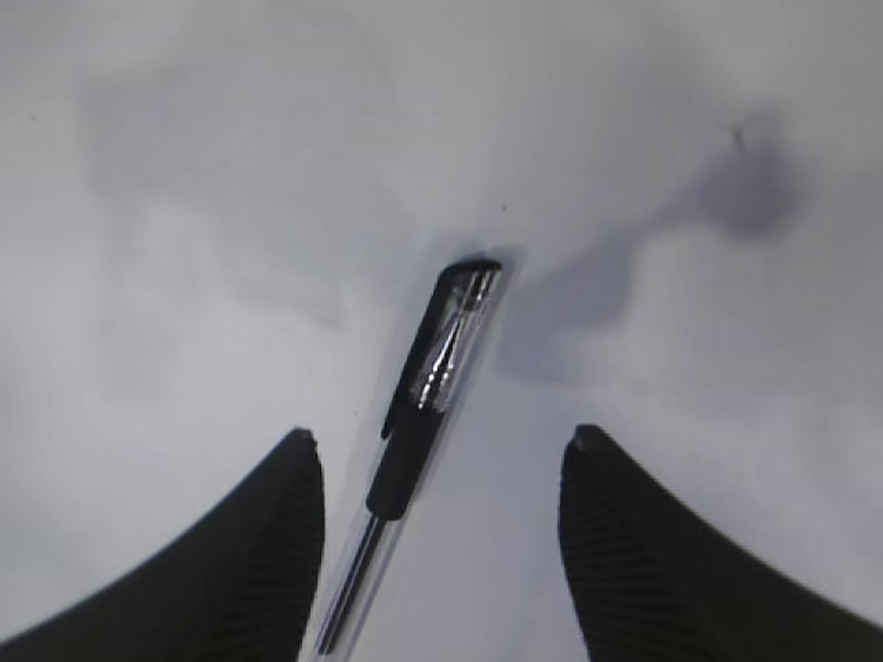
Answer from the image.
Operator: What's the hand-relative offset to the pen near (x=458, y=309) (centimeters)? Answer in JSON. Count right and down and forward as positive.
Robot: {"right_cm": 0.6, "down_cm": -0.8, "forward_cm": 4.0}
